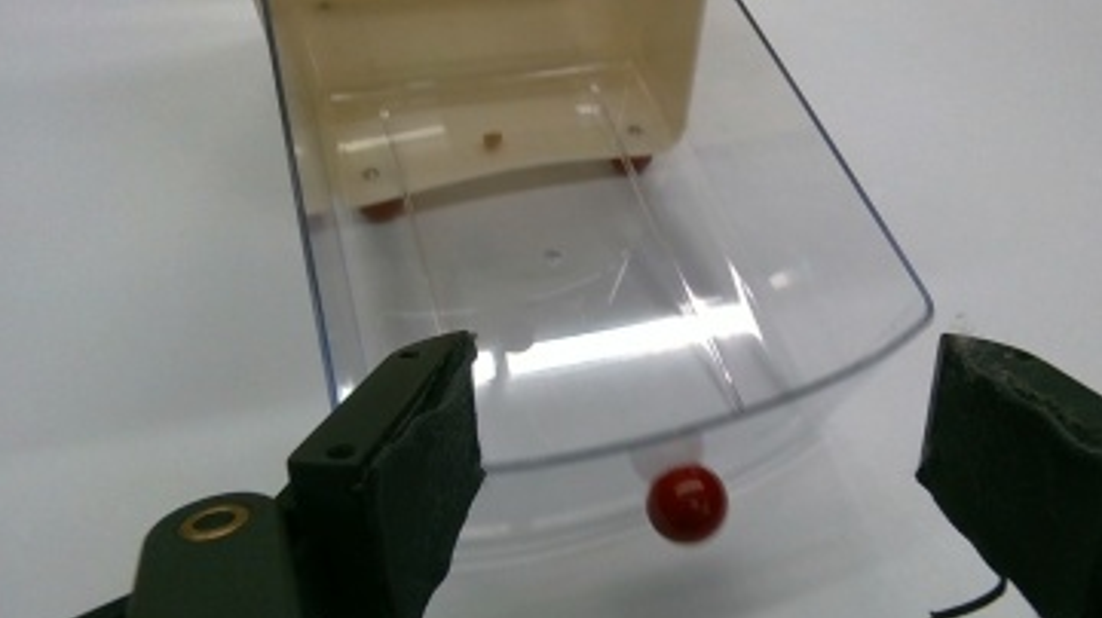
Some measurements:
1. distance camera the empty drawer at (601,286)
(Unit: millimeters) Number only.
222
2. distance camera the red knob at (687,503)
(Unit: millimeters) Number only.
139
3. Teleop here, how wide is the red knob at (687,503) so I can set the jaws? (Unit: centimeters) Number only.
1.7
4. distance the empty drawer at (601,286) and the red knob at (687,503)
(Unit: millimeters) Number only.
102
